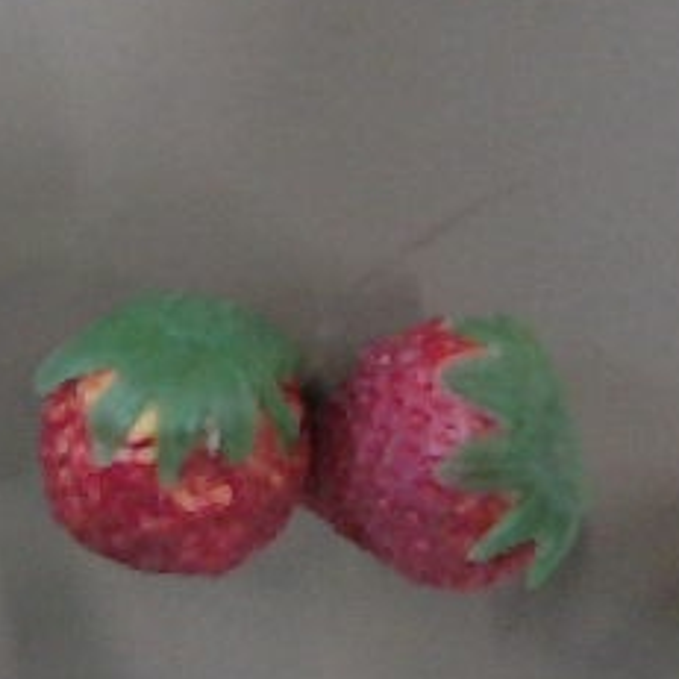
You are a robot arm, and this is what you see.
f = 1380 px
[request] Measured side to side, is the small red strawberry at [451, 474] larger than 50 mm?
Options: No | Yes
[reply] No
